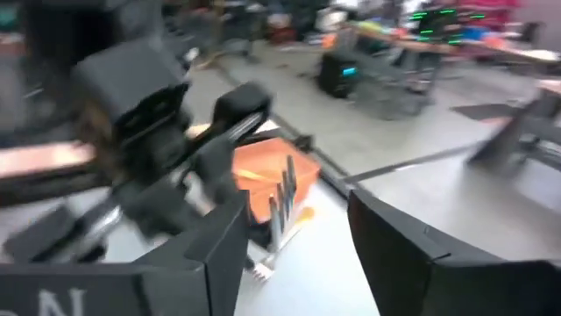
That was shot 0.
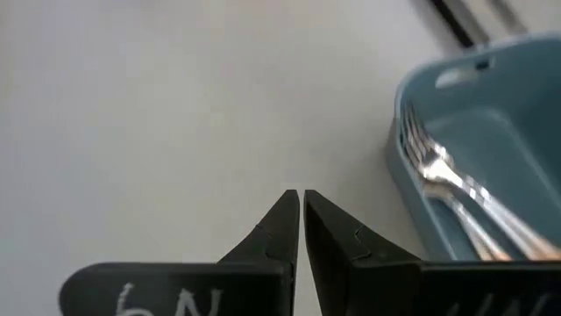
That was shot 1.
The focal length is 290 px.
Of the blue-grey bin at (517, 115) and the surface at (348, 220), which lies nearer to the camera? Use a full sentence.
The nearer to the camera, of the blue-grey bin at (517, 115) and the surface at (348, 220), is the surface at (348, 220).

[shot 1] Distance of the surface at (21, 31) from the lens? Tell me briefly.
The scene depth at the surface at (21, 31) is 1 ft.

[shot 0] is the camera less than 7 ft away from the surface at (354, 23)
Nope.

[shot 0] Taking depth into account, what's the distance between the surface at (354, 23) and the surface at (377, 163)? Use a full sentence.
As the crow flies, the surface at (354, 23) to the surface at (377, 163) is 6 ft.

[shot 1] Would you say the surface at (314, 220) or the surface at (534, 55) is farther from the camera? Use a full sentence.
Ranking the surface at (314, 220) and the surface at (534, 55) by depth, the farther comes out as the surface at (534, 55).

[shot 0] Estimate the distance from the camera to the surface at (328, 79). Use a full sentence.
The distance between the lens and the surface at (328, 79) is 11 ft.

